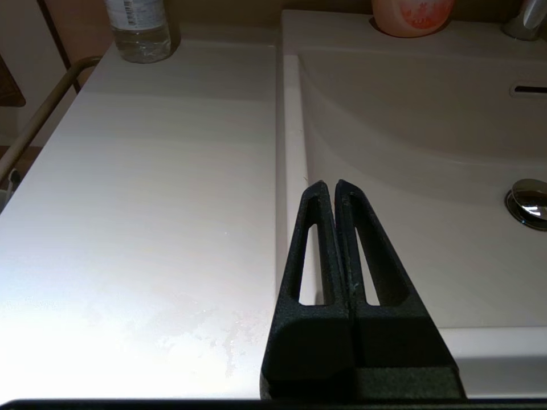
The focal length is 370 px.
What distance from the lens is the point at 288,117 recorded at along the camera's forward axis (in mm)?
316

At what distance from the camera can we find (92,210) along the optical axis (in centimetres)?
32.6

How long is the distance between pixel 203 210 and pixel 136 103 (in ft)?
0.604

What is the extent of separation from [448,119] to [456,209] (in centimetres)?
11.6

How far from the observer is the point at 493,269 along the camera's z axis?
357 millimetres

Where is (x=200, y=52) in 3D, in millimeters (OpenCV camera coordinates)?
(-99, -210, 519)

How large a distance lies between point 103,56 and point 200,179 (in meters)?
0.271

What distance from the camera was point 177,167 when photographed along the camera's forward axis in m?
0.364

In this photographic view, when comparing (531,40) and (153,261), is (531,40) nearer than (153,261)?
No

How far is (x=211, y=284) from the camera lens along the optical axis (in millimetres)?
280

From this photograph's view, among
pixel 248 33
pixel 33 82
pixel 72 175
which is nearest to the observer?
pixel 72 175

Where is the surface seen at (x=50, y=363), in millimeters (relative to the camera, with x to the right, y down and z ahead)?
(-141, 101, 242)

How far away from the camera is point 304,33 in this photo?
438 millimetres

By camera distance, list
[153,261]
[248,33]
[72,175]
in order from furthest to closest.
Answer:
[248,33] → [72,175] → [153,261]

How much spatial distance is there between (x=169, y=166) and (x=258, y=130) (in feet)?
0.339

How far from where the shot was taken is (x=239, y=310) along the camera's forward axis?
0.266 m

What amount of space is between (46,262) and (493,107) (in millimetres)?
496

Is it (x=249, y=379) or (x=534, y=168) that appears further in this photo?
(x=534, y=168)

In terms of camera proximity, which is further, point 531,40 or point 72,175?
point 531,40

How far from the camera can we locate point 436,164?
1.510ft

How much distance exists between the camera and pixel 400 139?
46.0 centimetres

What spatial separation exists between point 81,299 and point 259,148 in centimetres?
20.9

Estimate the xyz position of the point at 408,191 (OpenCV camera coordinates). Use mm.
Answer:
(159, -15, 425)
